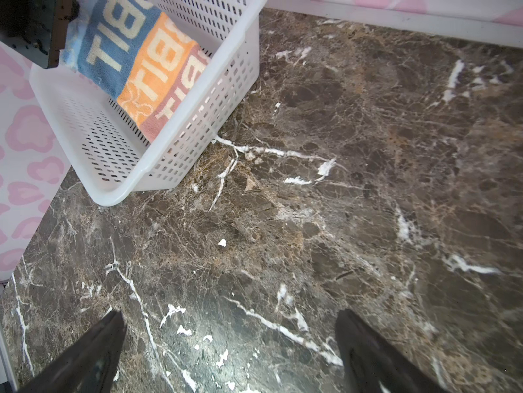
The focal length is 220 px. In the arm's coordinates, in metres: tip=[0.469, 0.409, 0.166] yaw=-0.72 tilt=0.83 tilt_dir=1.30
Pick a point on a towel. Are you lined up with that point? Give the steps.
Towel: at (126, 46)
Spot straight below the gripper: (290, 285)
Error right in the picture ~ -0.162 m
Error up in the picture ~ 0.265 m
Picture right, in the arm's axes = (cos(yaw), sin(yaw)) = (cos(-0.72), sin(-0.72)) = (0.752, -0.659)
Picture up, in the arm's axes = (-sin(yaw), cos(yaw)) = (0.659, 0.752)
Move = error right * picture right + error up * picture up = -0.162 * (0.752, -0.659) + 0.265 * (0.659, 0.752) = (0.053, 0.306) m
Goal = tip + move = (0.469, 0.409) + (0.053, 0.306) = (0.522, 0.715) m
Length of the move = sqrt(0.053**2 + 0.306**2) = 0.311 m
Lined up (within 0.02 m)? 0.311 >= 0.02, so no
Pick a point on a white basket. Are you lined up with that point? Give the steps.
White basket: at (120, 164)
Spot straight below the gripper: (290, 285)
Error right in the picture ~ -0.201 m
Error up in the picture ~ 0.139 m
Picture right, in the arm's axes = (cos(yaw), sin(yaw)) = (cos(-0.72), sin(-0.72)) = (0.752, -0.659)
Picture up, in the arm's axes = (-sin(yaw), cos(yaw)) = (0.659, 0.752)
Move = error right * picture right + error up * picture up = -0.201 * (0.752, -0.659) + 0.139 * (0.659, 0.752) = (-0.060, 0.237) m
Goal = tip + move = (0.469, 0.409) + (-0.060, 0.237) = (0.409, 0.646) m
Length of the move = sqrt((-0.060)**2 + 0.237**2) = 0.244 m
Lined up (within 0.02 m)? 0.244 >= 0.02, so no
